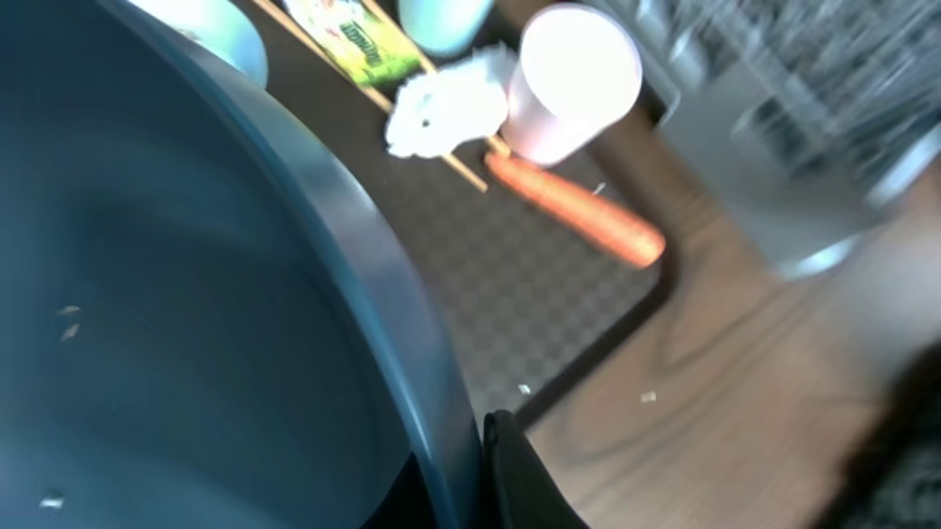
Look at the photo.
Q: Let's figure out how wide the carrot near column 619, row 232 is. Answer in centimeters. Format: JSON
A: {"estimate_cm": 2.7}
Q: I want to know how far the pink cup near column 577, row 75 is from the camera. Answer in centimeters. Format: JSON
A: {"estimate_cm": 28.5}
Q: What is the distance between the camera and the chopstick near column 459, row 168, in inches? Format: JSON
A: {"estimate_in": 13.3}
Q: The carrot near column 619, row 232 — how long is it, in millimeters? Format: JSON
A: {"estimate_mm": 139}
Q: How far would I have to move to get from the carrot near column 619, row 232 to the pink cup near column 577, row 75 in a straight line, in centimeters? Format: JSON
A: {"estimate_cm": 10.8}
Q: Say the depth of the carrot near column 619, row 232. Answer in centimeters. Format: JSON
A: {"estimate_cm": 32.8}
